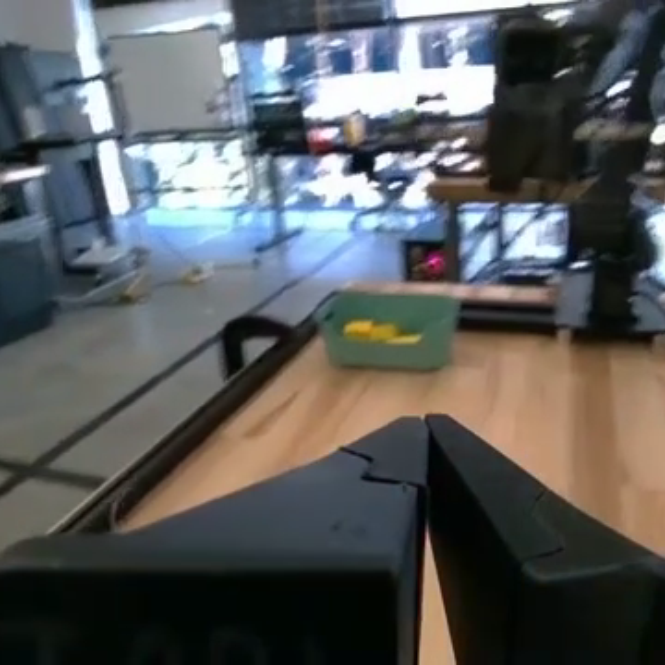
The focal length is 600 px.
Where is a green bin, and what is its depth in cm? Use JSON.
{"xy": [425, 357], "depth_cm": 65.9}
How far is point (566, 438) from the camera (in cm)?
52.3
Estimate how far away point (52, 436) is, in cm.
234.9
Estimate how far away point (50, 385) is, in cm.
281.3
